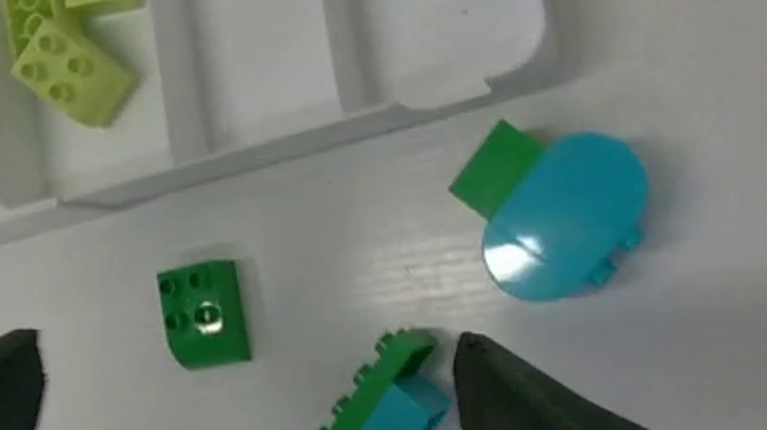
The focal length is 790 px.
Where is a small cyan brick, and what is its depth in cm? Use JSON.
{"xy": [398, 428], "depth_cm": 29.5}
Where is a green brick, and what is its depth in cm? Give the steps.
Position in the image: (494, 163)
Edge pixels: (469, 205), (524, 131)
Size in the image = √((524 - 469)² + (205 - 131)²) = 92 px
Physical size ≈ 3.2 cm
Depth = focal length × physical size / size in the image = 790 × 3.2 / 92 = 27.5 cm
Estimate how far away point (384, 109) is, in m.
0.300
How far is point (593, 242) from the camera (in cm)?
26.4
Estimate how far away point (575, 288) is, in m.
0.267
